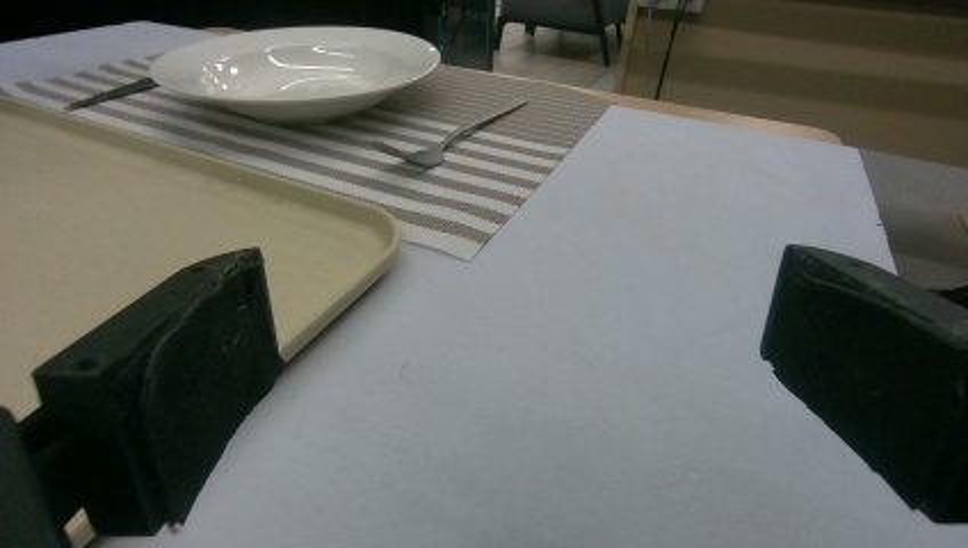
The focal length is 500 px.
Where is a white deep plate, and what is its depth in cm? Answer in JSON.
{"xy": [300, 74], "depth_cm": 43.8}
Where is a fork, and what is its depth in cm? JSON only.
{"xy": [428, 156], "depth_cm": 32.8}
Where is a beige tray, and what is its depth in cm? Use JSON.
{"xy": [126, 206], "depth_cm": 26.2}
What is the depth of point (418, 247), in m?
0.25
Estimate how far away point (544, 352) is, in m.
0.19
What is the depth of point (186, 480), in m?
0.06
